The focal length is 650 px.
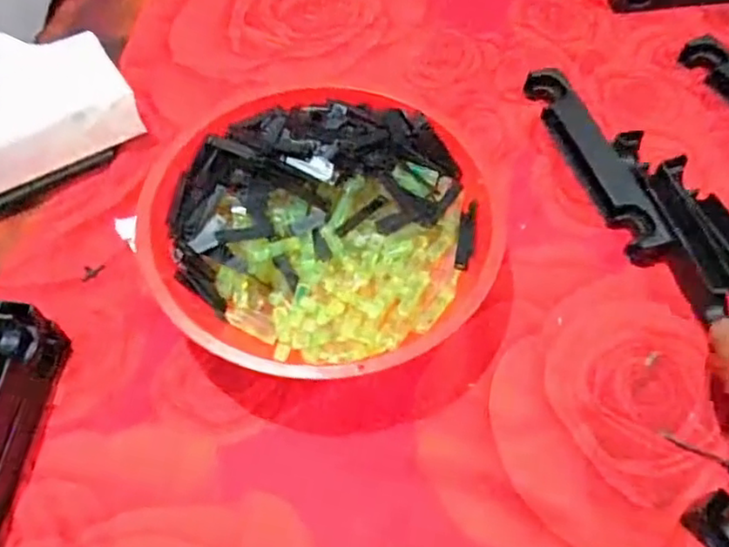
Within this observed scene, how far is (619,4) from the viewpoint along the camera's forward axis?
2.259 feet

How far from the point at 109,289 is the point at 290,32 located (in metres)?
0.321

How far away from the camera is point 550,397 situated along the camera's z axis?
0.466 m

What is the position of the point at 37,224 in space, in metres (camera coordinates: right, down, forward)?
(-0.274, -0.041, 0.538)

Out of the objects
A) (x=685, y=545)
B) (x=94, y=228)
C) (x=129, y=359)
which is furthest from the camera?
(x=94, y=228)

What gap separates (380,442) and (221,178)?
0.727 feet

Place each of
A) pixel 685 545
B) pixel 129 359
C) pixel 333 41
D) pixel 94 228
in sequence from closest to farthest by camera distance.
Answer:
pixel 685 545 < pixel 129 359 < pixel 94 228 < pixel 333 41

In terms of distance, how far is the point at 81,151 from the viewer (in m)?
0.543

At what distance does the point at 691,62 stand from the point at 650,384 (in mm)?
358

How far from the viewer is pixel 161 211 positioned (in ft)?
1.527

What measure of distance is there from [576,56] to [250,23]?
32.4 cm

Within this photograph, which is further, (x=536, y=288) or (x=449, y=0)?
(x=449, y=0)

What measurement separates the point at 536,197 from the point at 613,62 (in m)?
0.194

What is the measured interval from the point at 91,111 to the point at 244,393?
26.8cm

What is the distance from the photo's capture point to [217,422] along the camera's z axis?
1.470 ft

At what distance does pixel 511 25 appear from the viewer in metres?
0.665

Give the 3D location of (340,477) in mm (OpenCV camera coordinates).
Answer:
(-16, 135, 429)

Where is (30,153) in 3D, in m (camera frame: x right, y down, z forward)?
(-0.274, -0.098, 0.528)

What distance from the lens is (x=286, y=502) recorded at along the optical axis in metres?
0.424

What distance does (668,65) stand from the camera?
653mm

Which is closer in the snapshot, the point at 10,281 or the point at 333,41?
the point at 10,281

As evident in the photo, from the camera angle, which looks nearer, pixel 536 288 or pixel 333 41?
pixel 536 288

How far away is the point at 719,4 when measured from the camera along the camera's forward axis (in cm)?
71.6
